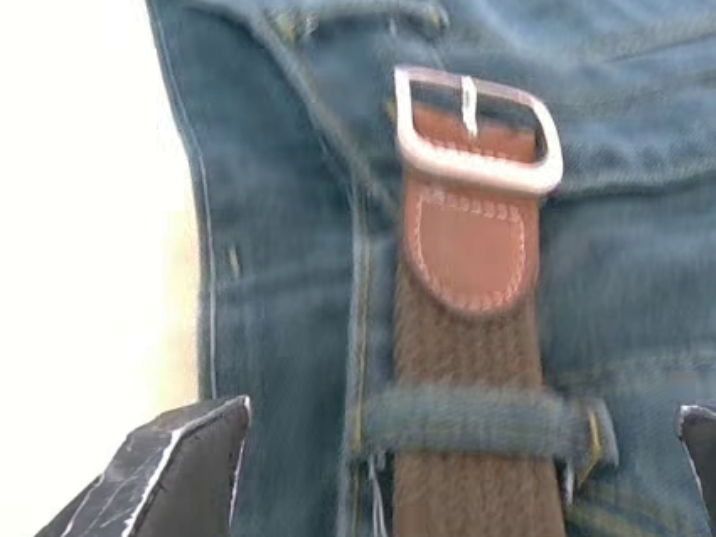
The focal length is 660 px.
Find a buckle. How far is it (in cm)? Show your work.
Location: (506, 175)
Edge pixels: (396, 115), (559, 148)
Size in pixels = √((559 − 396)² + (148 − 115)²) = 166 px
True size ≈ 4.3 cm
Distance from the camera = focal length × true size / size in pixels = 660 × 4.3 / 166 = 17.1 cm
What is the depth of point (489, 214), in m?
0.159
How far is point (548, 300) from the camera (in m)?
0.163
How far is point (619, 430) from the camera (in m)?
0.143
